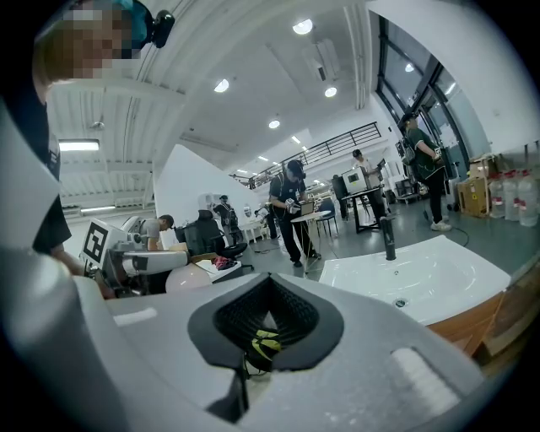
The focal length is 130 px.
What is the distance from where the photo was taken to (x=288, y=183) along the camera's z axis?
1.64 m

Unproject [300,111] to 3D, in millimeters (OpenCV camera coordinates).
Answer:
(1399, -4720, 4907)

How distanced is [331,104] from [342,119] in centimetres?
83.9

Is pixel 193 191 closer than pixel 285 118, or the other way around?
pixel 193 191

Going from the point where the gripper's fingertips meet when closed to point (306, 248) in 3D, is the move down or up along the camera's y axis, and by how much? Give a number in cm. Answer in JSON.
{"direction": "down", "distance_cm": 46.7}

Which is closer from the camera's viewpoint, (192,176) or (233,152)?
(192,176)

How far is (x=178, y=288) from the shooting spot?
0.467ft

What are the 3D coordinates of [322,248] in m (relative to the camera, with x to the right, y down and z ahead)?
(0.881, 0.597, 2.024)

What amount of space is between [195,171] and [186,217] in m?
1.48

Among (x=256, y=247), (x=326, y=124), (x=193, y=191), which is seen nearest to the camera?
(x=193, y=191)

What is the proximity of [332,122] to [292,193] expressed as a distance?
5601 mm

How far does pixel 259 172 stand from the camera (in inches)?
334.04

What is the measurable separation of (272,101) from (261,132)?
6.000 feet

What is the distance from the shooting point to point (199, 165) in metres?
3.43

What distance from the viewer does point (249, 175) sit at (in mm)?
8594

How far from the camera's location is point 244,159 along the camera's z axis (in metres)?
7.83

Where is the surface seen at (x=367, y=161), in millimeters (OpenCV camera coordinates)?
(2036, -1090, 2189)

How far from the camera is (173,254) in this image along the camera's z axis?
0.16 metres

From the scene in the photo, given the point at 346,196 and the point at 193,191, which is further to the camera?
the point at 193,191

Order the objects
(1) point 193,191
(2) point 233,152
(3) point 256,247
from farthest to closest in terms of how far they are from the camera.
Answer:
(2) point 233,152, (3) point 256,247, (1) point 193,191

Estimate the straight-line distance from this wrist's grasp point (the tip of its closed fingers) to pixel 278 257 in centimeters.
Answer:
227.1

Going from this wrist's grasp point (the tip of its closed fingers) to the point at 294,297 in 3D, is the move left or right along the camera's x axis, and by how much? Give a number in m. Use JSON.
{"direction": "right", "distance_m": 0.021}

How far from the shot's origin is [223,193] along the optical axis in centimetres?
405.0

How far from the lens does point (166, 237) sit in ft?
6.16

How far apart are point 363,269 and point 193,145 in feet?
24.89

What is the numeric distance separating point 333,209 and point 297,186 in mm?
1473

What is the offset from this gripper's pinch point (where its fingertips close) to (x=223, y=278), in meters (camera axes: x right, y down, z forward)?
(-0.343, 0.425, 0.741)
